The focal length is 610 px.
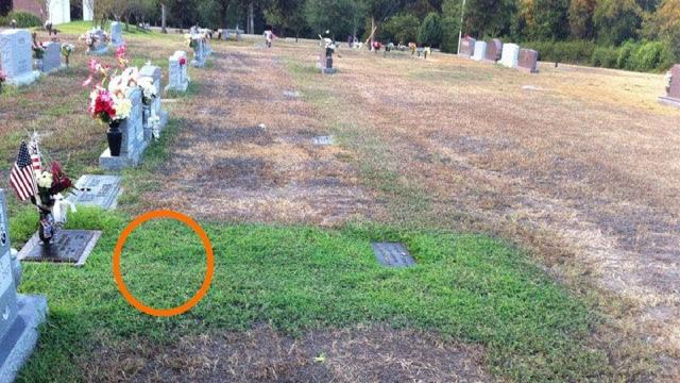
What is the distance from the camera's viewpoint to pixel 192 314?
13.9ft

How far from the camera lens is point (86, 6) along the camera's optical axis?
40875 mm

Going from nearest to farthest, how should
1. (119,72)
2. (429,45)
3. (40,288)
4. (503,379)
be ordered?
(503,379)
(40,288)
(119,72)
(429,45)

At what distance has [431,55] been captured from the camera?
38.4 m

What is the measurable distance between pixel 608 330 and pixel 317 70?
19581mm

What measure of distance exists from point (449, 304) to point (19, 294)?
297cm

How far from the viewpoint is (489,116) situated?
14.4 m

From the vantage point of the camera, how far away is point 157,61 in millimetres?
21500

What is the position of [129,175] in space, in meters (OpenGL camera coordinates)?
(-2.55, 0.20, -7.43)

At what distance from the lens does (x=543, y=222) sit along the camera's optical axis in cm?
676

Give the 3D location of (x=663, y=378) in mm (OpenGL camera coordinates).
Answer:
(2060, -1188, -3912)

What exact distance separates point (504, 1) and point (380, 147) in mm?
41276

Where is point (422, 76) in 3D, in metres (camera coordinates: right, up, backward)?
(3.24, 4.54, -24.19)

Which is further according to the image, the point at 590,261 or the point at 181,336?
the point at 590,261

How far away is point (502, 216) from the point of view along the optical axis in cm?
687

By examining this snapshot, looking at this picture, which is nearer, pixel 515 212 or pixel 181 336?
pixel 181 336

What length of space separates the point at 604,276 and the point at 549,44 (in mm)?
46217

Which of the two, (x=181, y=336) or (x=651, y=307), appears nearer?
(x=181, y=336)

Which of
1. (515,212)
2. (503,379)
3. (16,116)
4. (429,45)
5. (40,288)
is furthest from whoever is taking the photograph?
(429,45)

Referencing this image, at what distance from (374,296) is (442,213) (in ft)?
7.81

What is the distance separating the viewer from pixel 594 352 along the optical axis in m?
4.11

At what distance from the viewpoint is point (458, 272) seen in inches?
202

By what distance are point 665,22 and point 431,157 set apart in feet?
130
